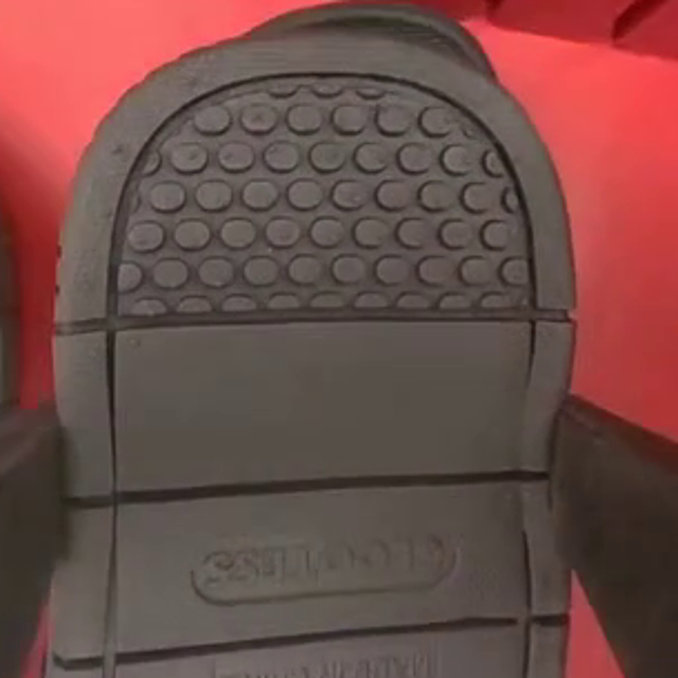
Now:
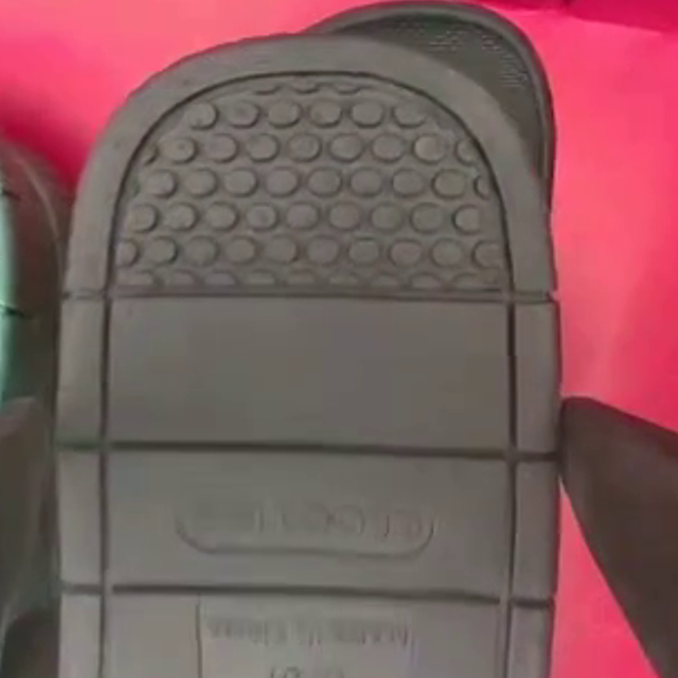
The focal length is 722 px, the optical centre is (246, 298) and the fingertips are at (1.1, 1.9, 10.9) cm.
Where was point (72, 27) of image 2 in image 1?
out of view
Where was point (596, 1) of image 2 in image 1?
[518, 11]
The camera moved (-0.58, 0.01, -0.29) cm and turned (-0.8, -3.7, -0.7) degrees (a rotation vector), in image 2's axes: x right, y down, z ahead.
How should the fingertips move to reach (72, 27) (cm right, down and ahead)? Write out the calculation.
In image 1: out of view, so can't triangulate
Depth by eye: about 20.6 cm
Right of the camera = (x - centre x) * depth / focal length = (72 - 246) * 20.6 / 722 = -5.0 cm
Down from the camera = (y - centre y) * depth / focal length = (27 - 298) * 20.6 / 722 = -7.7 cm
From the fingertips = (right, down, depth) - fingertips = (-5.0, -7.7, 20.6) - (1.1, 1.9, 10.9) = (-6.1, -9.6, 9.7) cm
Would closing now pinch that exact spot? no
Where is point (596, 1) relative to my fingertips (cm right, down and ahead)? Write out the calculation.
In image 1: (518, 11)
Lens distortion: small, but there's too little parallax to triangulate reliably
Depth by eye: about 17.2 cm
Right of the camera: about 8.5 cm
Down from the camera: about -7.2 cm
From the fingertips = (right, down, depth) - fingertips = (8.5, -7.2, 17.2) - (1.1, 1.9, 10.9) = (7.4, -9.1, 6.3) cm
Would closing now pinch that exact spot? no
